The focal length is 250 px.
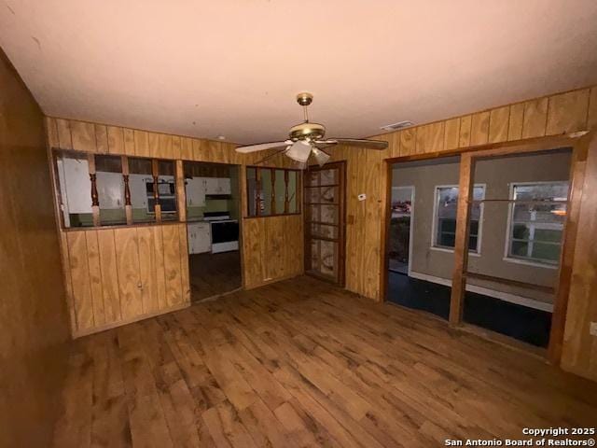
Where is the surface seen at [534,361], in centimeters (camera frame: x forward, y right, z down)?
(224, 213, 124)

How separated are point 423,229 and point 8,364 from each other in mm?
5586

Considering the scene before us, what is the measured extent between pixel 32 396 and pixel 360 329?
2.60 meters

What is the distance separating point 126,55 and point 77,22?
27cm

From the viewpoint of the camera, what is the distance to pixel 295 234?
457cm

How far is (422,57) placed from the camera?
4.85 feet

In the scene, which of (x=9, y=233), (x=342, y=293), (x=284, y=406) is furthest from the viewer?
(x=342, y=293)

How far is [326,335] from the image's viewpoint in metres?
2.68

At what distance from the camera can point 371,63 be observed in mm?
1535

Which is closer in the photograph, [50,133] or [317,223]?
[50,133]

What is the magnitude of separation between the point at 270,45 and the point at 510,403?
2838 mm

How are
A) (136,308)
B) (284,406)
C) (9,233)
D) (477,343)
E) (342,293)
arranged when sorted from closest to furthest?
(9,233)
(284,406)
(477,343)
(136,308)
(342,293)

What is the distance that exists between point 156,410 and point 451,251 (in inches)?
192

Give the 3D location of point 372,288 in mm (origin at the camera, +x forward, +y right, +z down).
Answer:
(3592, 1072, 937)

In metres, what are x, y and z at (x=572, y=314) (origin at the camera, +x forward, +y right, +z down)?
(2.09, 2.30, 0.76)

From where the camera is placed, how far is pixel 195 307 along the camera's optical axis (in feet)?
11.2

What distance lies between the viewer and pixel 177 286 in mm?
3324

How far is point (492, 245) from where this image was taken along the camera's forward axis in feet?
13.6

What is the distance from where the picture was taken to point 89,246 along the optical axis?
2.69 m

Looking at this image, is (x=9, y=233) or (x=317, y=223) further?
(x=317, y=223)

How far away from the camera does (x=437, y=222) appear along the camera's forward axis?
16.2 ft

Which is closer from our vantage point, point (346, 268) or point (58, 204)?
point (58, 204)

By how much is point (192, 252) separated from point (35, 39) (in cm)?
531
